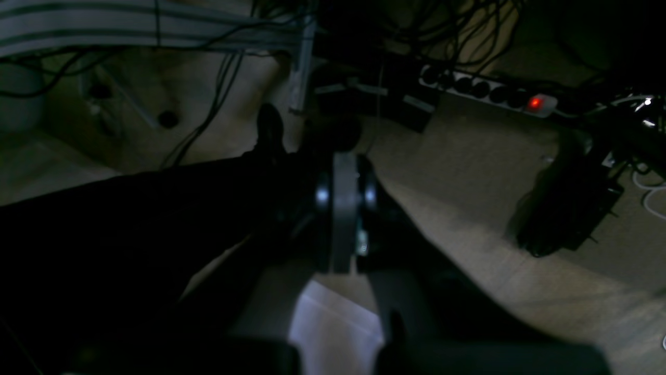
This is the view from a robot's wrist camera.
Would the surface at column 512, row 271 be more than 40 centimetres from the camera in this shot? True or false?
true
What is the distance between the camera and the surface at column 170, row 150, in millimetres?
1380 millimetres
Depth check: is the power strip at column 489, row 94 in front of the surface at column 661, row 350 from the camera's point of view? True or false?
true
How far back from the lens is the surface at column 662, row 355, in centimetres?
84.3 centimetres
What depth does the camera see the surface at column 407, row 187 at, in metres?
0.981 metres
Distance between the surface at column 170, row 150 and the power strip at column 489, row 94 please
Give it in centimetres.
137.8 centimetres
